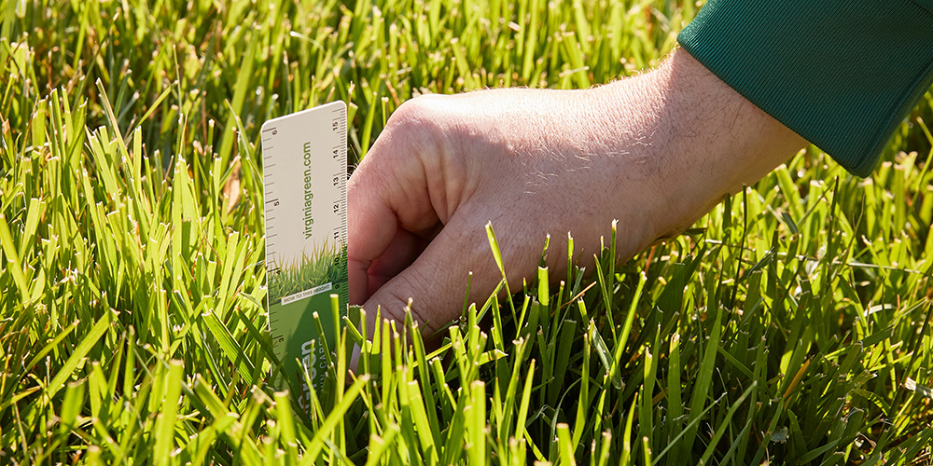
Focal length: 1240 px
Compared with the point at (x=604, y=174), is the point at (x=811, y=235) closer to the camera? No
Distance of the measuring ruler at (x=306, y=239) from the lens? 44.8 centimetres
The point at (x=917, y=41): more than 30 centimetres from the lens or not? Yes
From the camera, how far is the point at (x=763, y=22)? 49.3 centimetres
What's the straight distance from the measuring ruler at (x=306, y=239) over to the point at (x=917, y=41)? 25.0 centimetres
